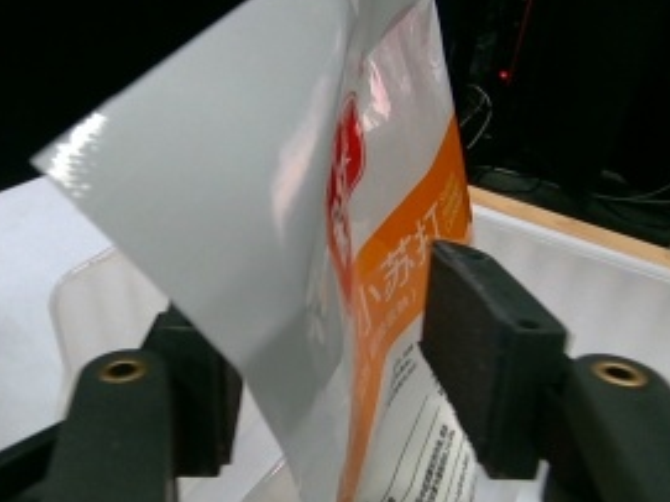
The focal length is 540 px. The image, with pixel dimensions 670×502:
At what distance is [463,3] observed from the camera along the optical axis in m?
1.60

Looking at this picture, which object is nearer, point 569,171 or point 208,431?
point 208,431

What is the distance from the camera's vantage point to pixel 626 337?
192mm

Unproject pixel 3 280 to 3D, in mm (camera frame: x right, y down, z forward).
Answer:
(-197, 18, 303)

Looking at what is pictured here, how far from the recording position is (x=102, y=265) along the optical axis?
17.6cm

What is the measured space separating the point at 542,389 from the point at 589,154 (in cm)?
159.8

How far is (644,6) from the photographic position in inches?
50.87

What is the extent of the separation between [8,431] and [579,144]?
1595 millimetres

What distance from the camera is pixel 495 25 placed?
1777 mm

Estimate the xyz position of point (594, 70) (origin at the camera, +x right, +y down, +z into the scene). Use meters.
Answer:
(0.674, -0.472, 1.472)

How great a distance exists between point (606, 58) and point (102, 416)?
5.306ft

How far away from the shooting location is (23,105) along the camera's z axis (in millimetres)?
858

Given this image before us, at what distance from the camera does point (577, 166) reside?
61.24 inches

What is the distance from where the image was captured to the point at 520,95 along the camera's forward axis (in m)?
1.81

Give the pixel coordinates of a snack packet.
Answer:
(349,253)

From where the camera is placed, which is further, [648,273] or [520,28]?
[520,28]

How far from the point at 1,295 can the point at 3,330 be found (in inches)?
1.28

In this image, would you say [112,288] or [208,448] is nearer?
[208,448]
